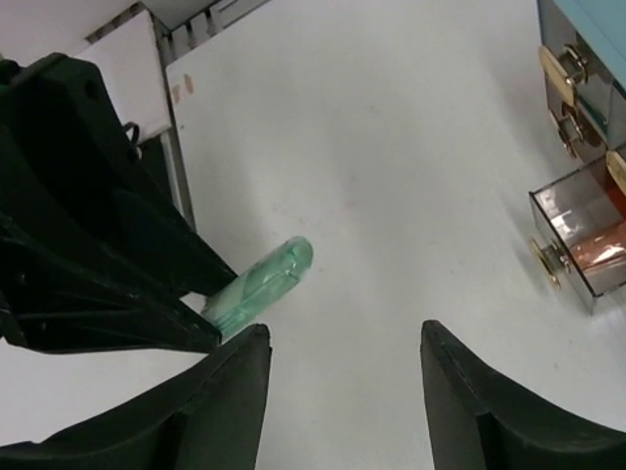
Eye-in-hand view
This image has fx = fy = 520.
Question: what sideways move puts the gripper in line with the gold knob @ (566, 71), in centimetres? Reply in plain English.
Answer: Centering the tool tip on the gold knob @ (566, 71) calls for a sideways translation of 12.1 cm right.

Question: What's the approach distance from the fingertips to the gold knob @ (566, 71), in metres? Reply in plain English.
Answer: Along the tool axis, the gold knob @ (566, 71) sits beyond the tool tip by 0.190 m.

